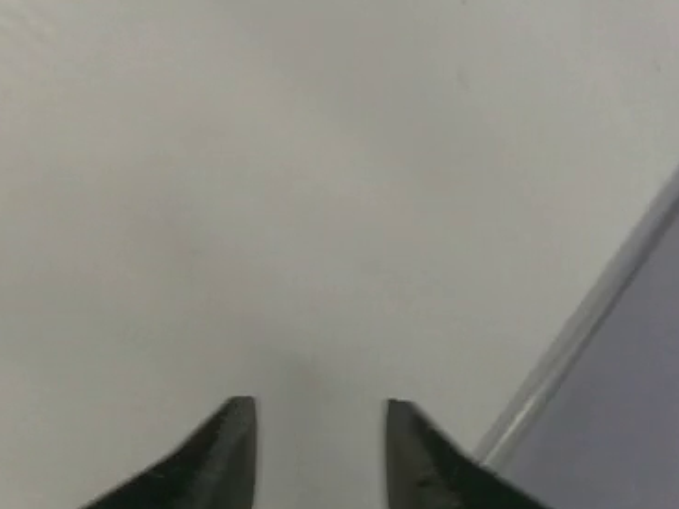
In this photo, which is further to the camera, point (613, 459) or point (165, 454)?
point (613, 459)

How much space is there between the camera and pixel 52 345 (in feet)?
0.604

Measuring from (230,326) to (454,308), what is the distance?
2.90 inches

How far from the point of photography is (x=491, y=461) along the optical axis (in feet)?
0.831

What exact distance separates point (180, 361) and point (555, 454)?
0.148 m

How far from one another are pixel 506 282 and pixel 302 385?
76 mm

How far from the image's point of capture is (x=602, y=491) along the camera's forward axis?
9.99 inches

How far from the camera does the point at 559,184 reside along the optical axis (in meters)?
0.241

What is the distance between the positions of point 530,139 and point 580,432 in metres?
0.111

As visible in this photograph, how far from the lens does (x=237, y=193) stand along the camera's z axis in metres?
0.197

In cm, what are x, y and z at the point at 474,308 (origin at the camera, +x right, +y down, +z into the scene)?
(4.4, 1.8, 23.7)

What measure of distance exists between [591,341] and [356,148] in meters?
0.119

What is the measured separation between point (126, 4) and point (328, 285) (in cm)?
9.1

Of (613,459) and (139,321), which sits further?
(613,459)

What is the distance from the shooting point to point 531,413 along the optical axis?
0.844 ft

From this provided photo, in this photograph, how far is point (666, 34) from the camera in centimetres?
24.8

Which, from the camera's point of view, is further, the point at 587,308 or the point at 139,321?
the point at 587,308

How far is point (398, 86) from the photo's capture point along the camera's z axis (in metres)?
0.211

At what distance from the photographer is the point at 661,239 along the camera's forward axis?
273 mm

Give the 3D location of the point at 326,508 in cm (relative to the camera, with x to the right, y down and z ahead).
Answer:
(-0.4, 8.1, 22.8)

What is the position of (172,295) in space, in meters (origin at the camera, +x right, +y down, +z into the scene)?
(-0.045, 0.011, 0.195)
